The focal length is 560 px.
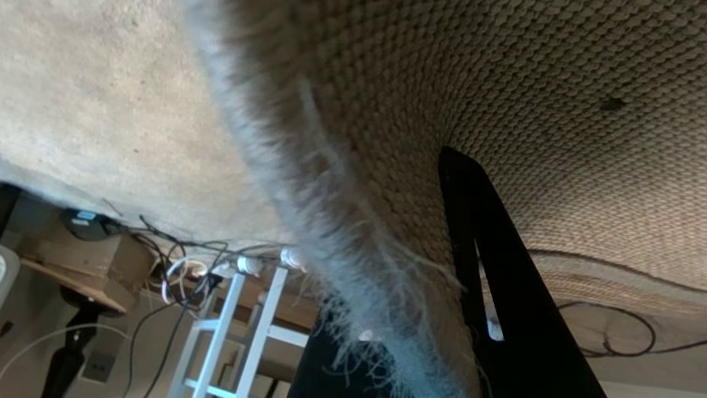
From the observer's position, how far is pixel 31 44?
52.5cm

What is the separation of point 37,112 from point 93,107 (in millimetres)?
122

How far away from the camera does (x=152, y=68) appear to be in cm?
50.6

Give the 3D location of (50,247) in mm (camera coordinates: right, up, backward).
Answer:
(-640, -103, -1178)

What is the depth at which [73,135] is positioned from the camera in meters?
0.746

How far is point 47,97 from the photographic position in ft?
2.105

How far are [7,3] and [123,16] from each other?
0.115 metres

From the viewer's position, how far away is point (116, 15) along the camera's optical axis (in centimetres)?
43.9

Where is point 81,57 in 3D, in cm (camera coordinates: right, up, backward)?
(-25.4, 13.2, -52.2)

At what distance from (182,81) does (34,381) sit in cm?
125.7

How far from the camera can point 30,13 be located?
18.54 inches

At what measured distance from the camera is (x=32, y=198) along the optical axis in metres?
1.140

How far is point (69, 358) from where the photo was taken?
148.9cm
